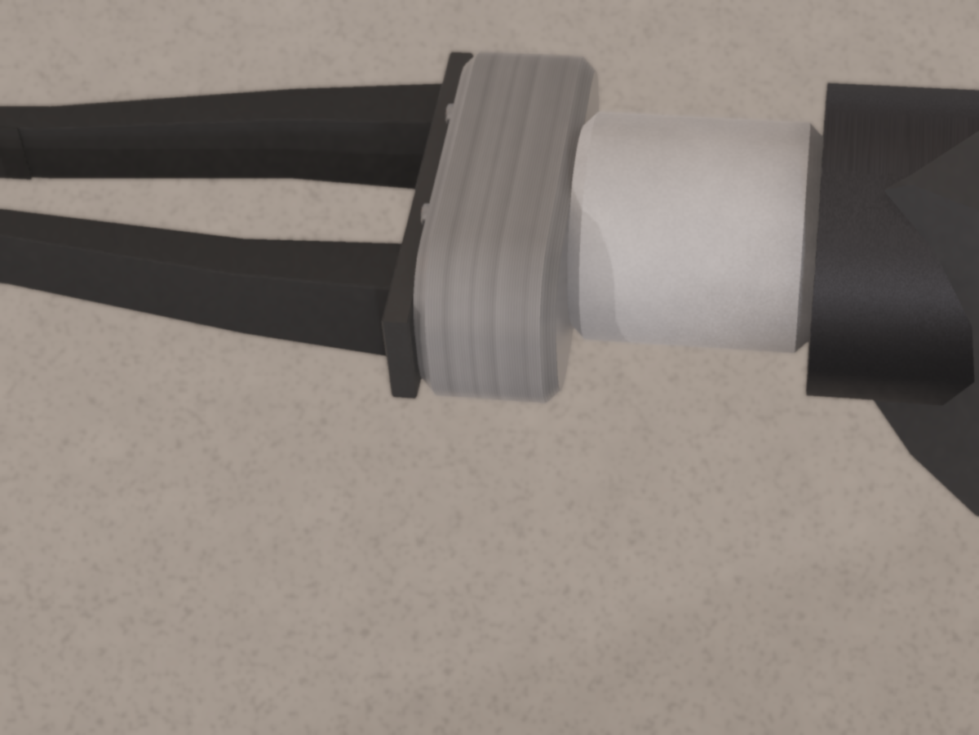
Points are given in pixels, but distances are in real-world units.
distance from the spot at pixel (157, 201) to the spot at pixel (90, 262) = 157.6 centimetres.
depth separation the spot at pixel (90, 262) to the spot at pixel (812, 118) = 161.0 centimetres.
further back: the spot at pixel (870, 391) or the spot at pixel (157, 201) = The spot at pixel (157, 201).
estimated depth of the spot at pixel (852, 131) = 44.9 centimetres.
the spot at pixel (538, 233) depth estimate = 45.1 centimetres.
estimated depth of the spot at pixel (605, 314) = 46.7 centimetres.
